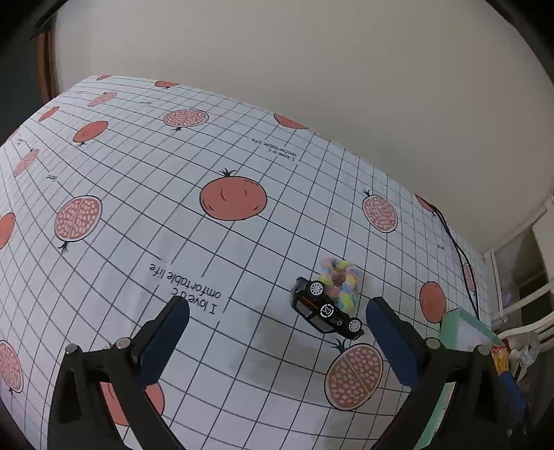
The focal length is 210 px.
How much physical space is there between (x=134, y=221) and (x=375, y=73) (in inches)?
16.00

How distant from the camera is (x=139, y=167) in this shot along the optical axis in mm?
204

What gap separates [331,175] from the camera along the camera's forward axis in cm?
28.1

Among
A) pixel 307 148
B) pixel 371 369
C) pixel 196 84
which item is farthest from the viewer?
pixel 196 84

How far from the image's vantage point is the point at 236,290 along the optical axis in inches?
6.73

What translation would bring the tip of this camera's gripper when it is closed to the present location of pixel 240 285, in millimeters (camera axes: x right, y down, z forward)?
(-30, 6, 43)

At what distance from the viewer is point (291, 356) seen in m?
0.154

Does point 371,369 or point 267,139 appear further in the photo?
point 267,139

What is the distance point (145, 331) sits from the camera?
6.8cm

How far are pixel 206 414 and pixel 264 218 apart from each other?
0.189 meters

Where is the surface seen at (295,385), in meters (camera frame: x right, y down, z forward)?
(0.016, 0.120, 0.142)

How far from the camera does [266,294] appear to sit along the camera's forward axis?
0.176 metres

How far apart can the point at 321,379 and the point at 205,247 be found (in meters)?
0.155

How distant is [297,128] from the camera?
0.321m

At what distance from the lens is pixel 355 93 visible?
0.936ft

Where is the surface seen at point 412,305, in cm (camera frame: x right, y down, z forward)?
(16.7, 8.2, 21.1)

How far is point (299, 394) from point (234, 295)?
101 mm

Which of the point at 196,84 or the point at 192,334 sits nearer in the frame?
the point at 192,334

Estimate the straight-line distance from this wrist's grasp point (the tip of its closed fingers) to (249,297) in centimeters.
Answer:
4.9

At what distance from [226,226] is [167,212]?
62mm

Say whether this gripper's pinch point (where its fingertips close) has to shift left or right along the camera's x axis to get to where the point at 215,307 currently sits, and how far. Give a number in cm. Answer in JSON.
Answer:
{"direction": "left", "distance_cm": 4.8}

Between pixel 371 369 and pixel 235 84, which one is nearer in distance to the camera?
pixel 371 369

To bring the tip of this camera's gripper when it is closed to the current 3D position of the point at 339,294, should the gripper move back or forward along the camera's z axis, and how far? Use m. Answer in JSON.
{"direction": "forward", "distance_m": 0.021}

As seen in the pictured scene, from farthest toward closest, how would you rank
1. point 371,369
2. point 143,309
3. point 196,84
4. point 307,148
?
point 196,84, point 307,148, point 371,369, point 143,309

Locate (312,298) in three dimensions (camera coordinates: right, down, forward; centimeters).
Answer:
(2.7, 4.5, 15.2)

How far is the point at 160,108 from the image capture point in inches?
10.68

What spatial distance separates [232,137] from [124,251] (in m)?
0.203
